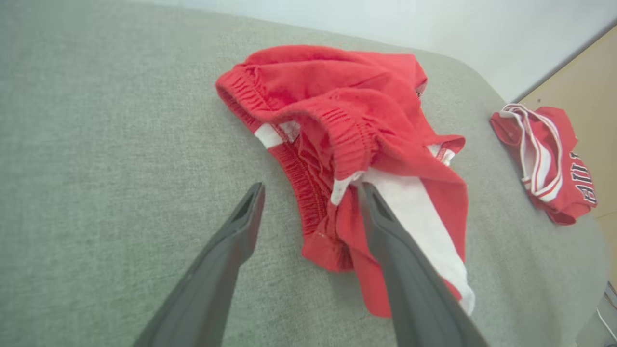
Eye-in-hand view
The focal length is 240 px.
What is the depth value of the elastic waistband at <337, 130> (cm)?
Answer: 10.6 centimetres.
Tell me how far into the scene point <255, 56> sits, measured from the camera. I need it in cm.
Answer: 16.2 centimetres.
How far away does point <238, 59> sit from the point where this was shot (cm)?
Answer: 22.0 centimetres.
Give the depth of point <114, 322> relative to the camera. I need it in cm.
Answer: 10.1 centimetres.
